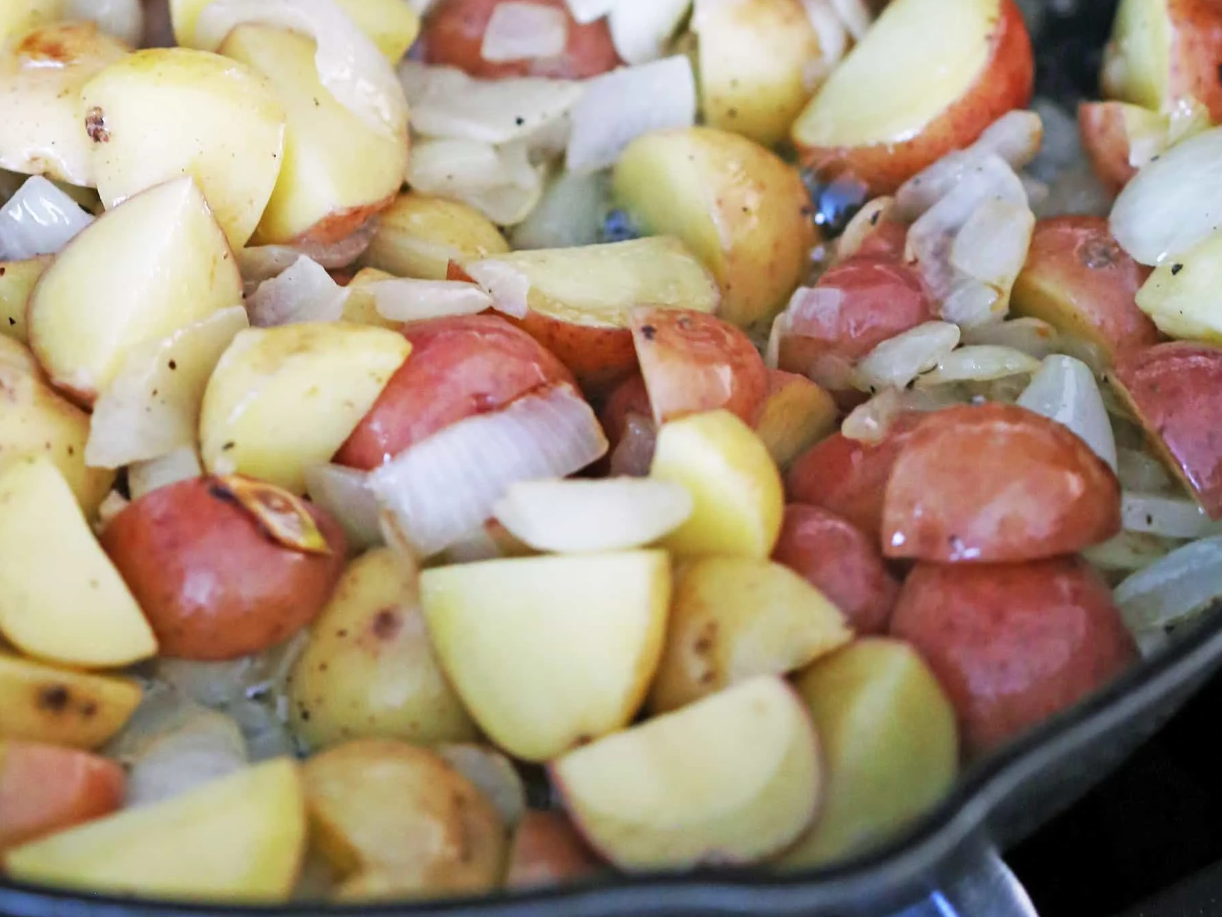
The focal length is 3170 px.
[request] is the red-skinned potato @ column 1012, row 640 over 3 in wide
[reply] no
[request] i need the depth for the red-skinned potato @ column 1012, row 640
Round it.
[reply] Roughly 43 cm.
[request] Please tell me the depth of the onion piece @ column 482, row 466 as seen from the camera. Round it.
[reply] Close to 45 cm.
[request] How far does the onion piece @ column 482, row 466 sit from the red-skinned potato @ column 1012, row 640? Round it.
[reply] About 8 cm, straight-line.
